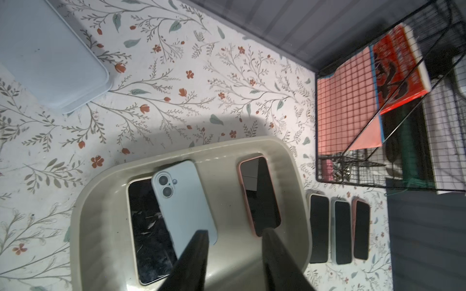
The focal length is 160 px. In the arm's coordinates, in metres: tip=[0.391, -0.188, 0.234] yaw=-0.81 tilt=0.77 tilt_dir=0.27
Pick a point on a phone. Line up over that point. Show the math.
Phone: pixel (177, 185)
Where the gripper would land: (182, 199)
Error right in the picture ≈ -0.010 m
Error up in the picture ≈ 0.023 m
Picture right, in the arm's axes = (cos(yaw), sin(yaw)) = (cos(-0.81), sin(-0.81)) = (0.689, -0.724)
Picture up, in the arm's axes = (-sin(yaw), cos(yaw)) = (0.724, 0.689)
Move = error right × picture right + error up × picture up = -0.010 × (0.689, -0.724) + 0.023 × (0.724, 0.689) = (0.010, 0.023) m
Goal = tip + move = (0.391, -0.188) + (0.010, 0.023) = (0.401, -0.165) m
Distance to move = √(0.010² + 0.023²) = 0.025 m
Already lined up (within 0.02 m)? 0.025 ≥ 0.02, so no
